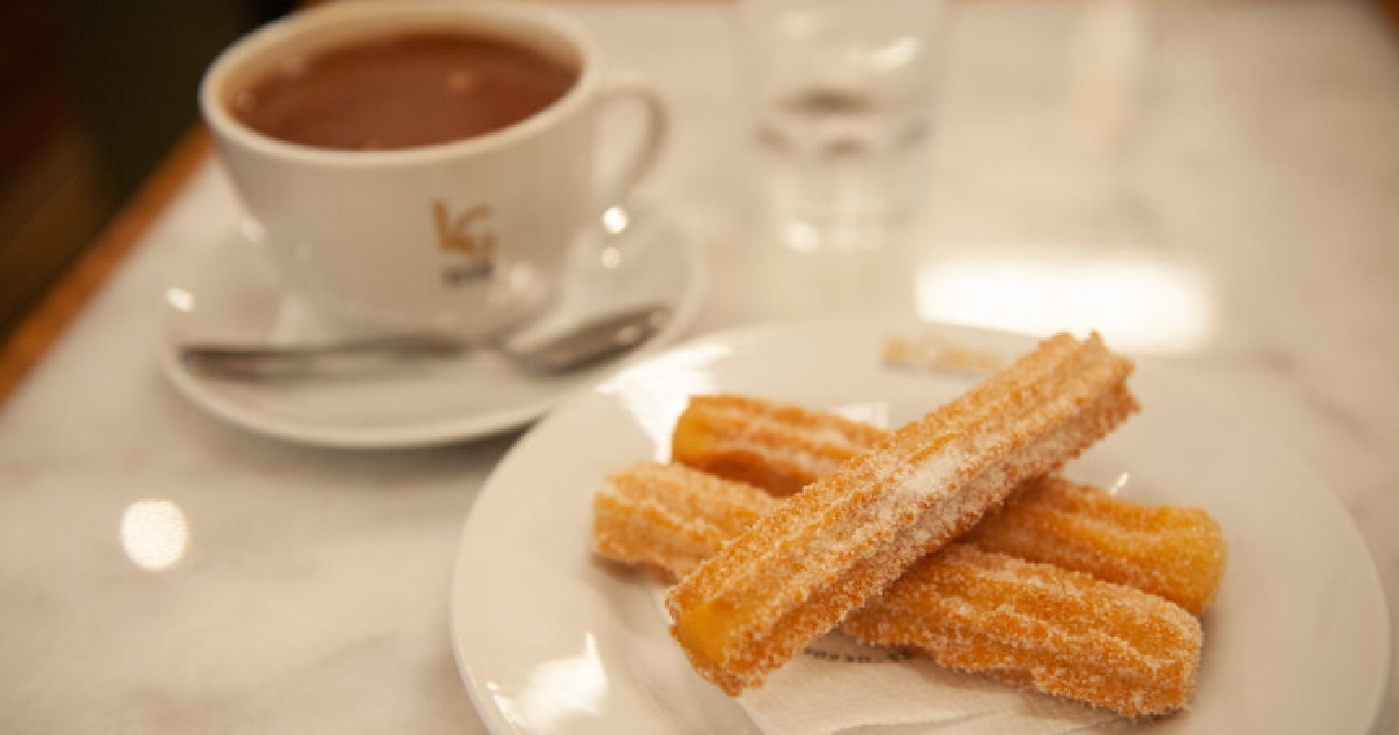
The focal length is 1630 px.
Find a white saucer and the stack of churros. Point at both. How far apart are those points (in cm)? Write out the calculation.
White saucer: pixel (425, 387), depth: about 44.7 cm
Stack of churros: pixel (911, 530), depth: about 34.3 cm
Gap in the image plane: about 12.3 cm
Depth gap = 44.7 - 34.3 = 10.4 cm
Distance = sqrt(gap in the image plane^2 + depth gap^2) = sqrt(12.3^2 + 10.4^2) = 16.1 cm
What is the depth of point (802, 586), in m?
0.329
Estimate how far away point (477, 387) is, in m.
0.446
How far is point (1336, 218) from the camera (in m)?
0.523
